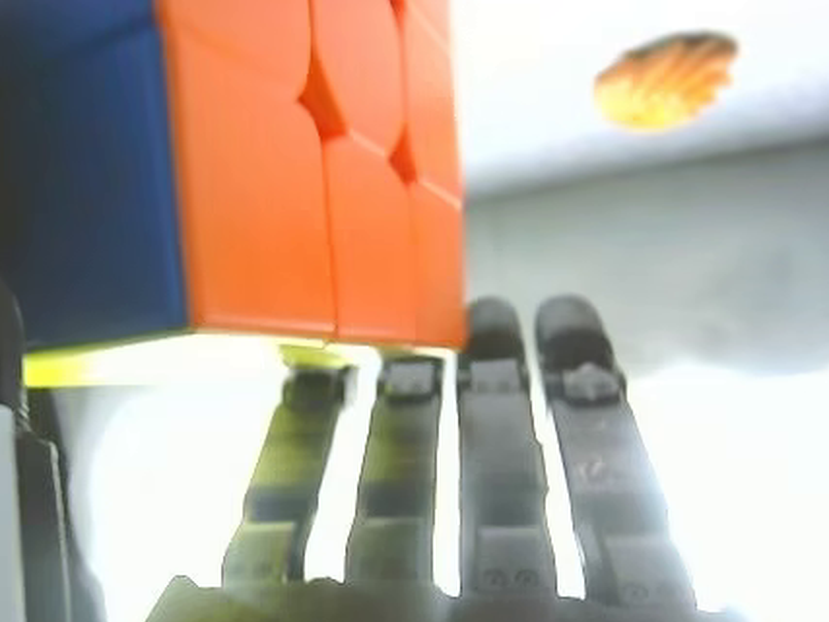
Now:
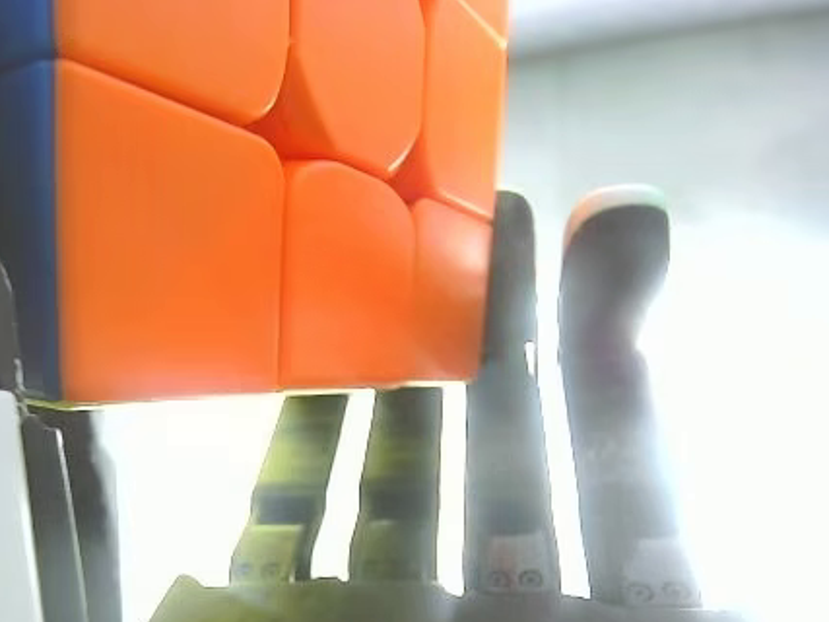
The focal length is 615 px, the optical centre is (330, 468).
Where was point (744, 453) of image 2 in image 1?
[717, 590]
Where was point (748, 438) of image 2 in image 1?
[720, 575]
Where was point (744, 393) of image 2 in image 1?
[712, 532]
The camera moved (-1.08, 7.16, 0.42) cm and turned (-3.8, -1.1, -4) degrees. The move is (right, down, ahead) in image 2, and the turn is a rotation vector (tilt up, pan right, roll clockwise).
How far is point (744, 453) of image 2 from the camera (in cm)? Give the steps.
Match in image 1: (717, 590)
Lens distortion: too large to triangulate
Depth by eye ≈ 34.4 cm
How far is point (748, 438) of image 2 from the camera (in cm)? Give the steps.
Match in image 1: (720, 575)
Lens distortion: too large to triangulate
Depth by eye ≈ 34.2 cm
